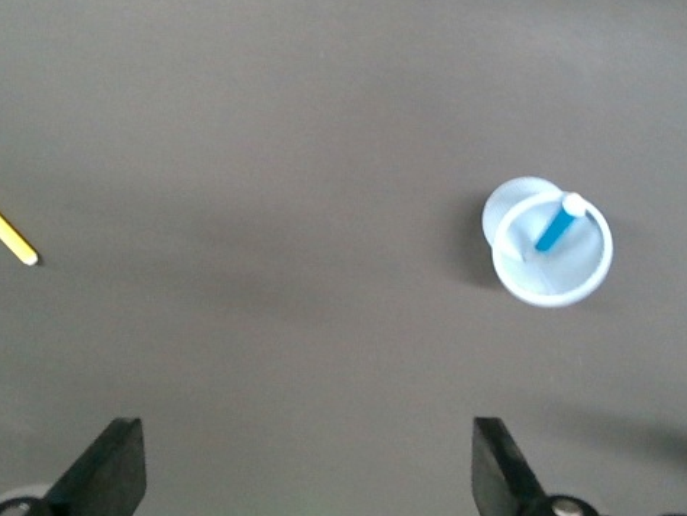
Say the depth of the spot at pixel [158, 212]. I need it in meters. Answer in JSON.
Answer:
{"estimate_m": 0.576}
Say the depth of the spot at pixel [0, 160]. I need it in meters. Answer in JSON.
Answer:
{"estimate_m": 0.581}
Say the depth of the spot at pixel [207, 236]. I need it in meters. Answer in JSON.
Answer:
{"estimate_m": 0.577}
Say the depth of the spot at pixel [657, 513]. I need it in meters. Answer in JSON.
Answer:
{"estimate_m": 0.604}
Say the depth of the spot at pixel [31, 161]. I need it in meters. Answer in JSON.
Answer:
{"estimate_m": 0.578}
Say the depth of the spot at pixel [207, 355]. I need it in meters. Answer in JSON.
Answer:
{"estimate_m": 0.617}
